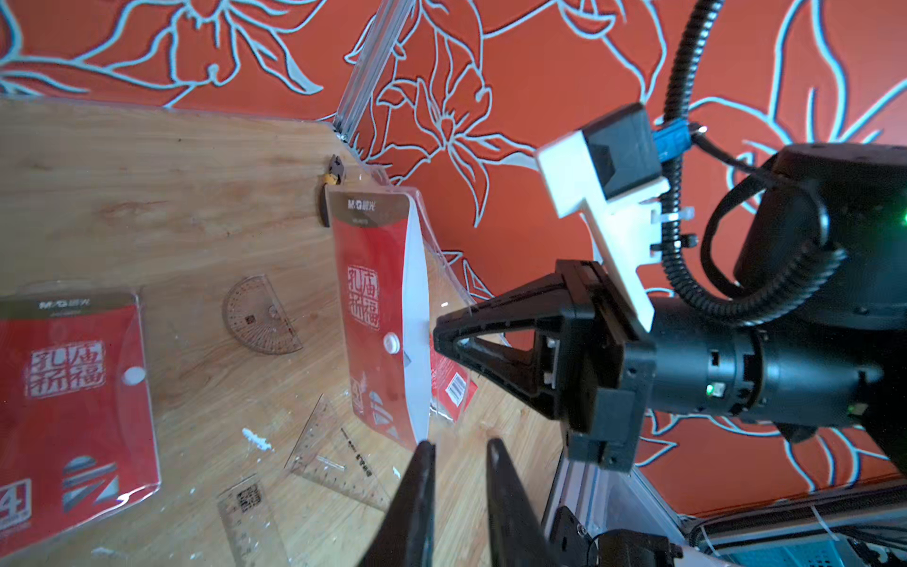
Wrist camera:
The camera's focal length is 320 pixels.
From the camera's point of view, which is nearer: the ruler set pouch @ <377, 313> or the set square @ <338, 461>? the ruler set pouch
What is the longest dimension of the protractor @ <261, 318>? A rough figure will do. 9 centimeters
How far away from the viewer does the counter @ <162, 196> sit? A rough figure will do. 36 centimeters
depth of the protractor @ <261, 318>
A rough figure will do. 35 centimeters
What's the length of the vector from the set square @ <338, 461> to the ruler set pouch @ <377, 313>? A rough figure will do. 21 centimeters
